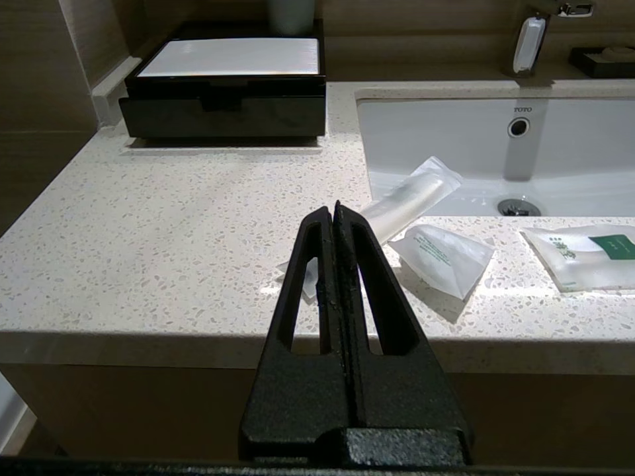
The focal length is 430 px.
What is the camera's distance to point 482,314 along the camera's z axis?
28.3cm

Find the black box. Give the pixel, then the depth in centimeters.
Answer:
(225,90), 44.6 centimeters

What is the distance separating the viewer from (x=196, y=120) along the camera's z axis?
0.444m

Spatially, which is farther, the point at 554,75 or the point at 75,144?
the point at 554,75

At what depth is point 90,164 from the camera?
440 millimetres

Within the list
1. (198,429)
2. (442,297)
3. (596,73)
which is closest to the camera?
(442,297)

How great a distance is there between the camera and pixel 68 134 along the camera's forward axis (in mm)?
507

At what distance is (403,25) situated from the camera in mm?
655

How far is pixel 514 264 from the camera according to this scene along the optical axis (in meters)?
0.320

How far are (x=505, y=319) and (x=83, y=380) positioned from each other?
302 millimetres

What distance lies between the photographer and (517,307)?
0.288 meters

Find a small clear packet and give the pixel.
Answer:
[446,258]

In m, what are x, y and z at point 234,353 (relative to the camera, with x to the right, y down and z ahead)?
(-0.055, 0.076, 0.281)

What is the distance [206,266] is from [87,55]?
1.057 ft

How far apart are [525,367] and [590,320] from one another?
0.049 m

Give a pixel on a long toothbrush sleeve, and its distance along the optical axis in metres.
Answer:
(411, 198), 0.375 metres

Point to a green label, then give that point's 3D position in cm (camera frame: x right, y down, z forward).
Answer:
[622,248], at (22.1, 0.8, 32.1)

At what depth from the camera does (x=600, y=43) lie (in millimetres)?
669

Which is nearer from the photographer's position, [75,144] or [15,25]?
[15,25]

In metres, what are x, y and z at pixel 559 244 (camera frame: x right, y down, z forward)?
(0.179, 0.005, 0.325)

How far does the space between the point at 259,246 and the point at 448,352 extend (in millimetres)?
155
